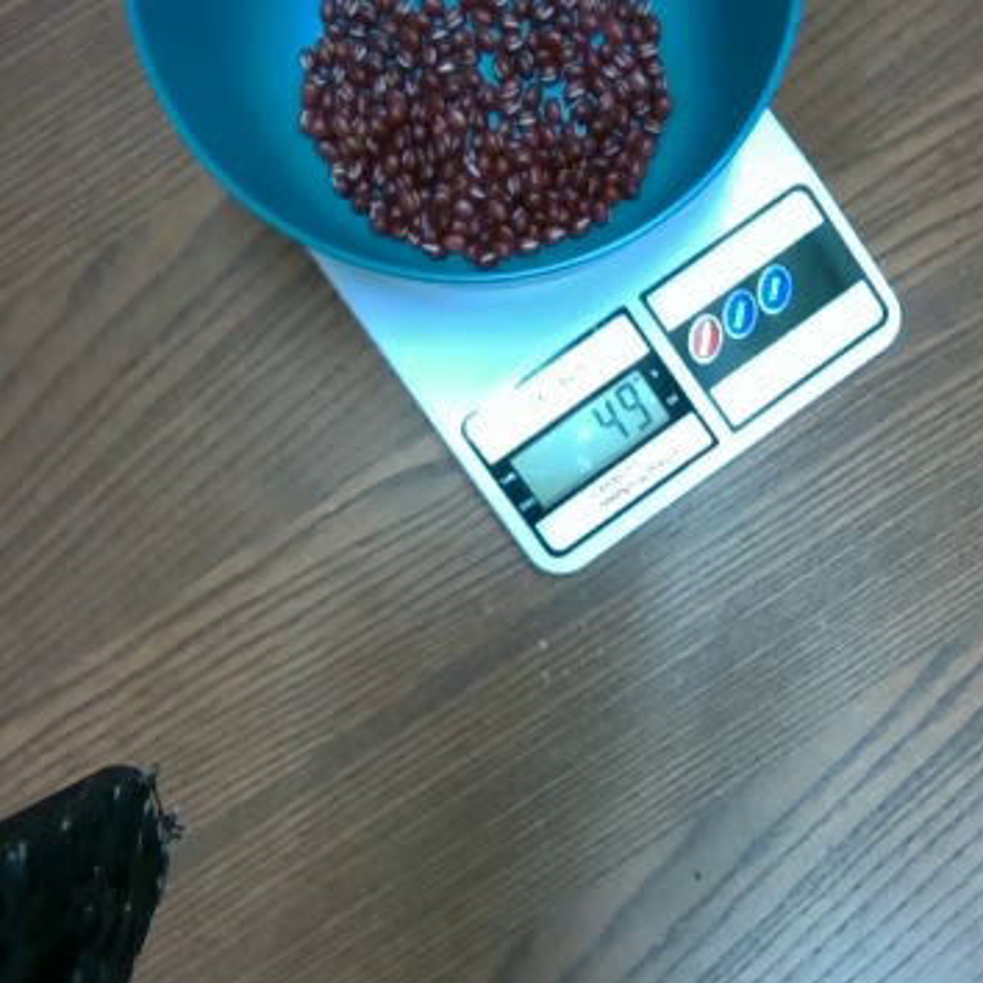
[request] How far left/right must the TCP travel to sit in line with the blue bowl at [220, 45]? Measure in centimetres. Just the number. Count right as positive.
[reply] -11
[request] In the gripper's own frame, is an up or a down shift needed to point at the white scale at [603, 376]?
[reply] down
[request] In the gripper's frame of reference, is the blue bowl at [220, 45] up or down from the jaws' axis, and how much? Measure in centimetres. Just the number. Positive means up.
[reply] 8
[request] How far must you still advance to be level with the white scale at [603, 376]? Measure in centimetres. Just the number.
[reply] 22
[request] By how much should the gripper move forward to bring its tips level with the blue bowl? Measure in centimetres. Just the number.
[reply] 21
